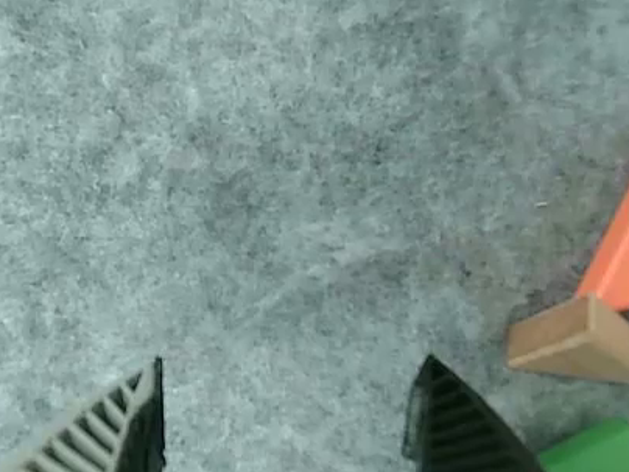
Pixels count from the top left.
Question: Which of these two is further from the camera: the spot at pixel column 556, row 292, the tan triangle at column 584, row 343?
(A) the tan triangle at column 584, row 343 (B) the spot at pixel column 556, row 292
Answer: B

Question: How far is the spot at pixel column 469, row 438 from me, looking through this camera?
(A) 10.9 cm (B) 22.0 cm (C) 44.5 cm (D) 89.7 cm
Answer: A

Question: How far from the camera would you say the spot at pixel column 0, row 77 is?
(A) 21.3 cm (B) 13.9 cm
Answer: B

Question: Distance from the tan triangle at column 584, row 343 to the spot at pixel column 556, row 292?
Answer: 2.3 cm

